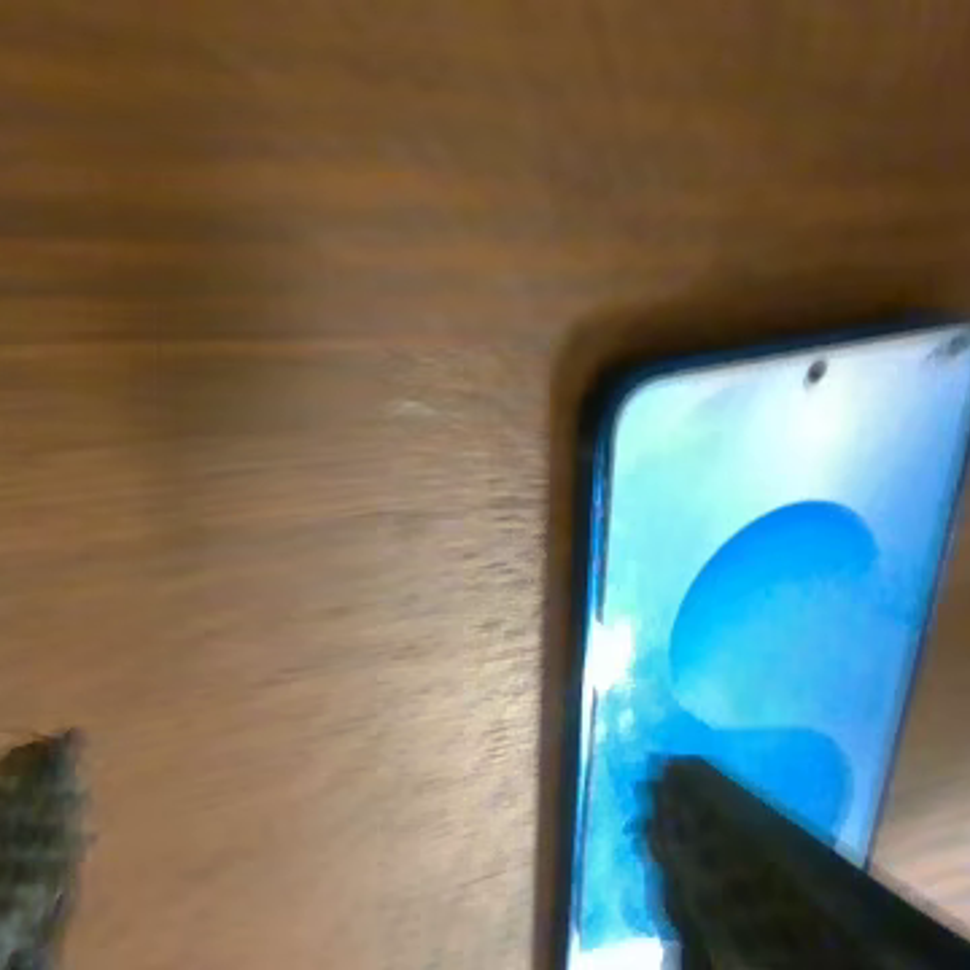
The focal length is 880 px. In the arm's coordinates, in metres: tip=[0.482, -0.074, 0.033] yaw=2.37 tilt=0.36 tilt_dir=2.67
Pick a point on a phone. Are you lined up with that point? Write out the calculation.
Phone: pixel (774, 456)
Where the gripper would land: (279, 622)
Gap right in the picture: about 0.079 m
Gap up in the picture: about 0.021 m
Picture right, in the arm's axes = (cos(yaw), sin(yaw)) = (cos(2.37), sin(2.37)) = (-0.717, 0.697)
Picture up, in the arm's axes = (-sin(yaw), cos(yaw)) = (-0.697, -0.717)
Move = gap right * picture right + gap up * picture up = 0.079 * (-0.717, 0.697) + 0.021 * (-0.697, -0.717) = (-0.071, 0.040) m
New position = tip + move = (0.482, -0.074) + (-0.071, 0.040) = (0.411, -0.034) m
Distance to move = sqrt((-0.071)^2 + 0.040^2) = 0.081 m
Lined up (within 0.02 m)? 0.081 >= 0.02, so no
